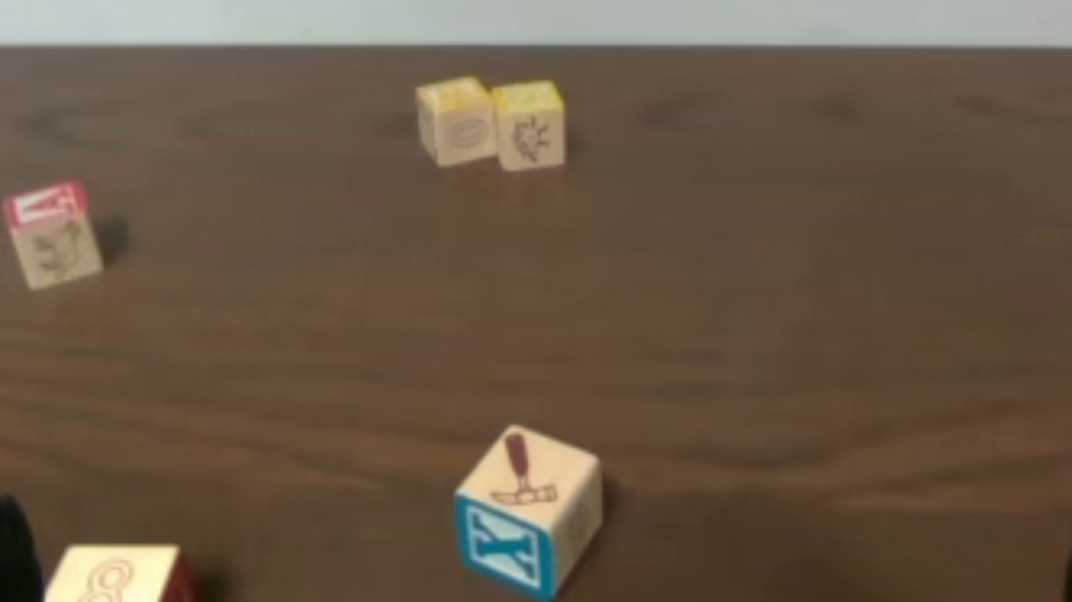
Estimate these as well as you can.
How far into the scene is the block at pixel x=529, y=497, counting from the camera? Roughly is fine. 11 inches.
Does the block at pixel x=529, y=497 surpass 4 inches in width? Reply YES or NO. NO.
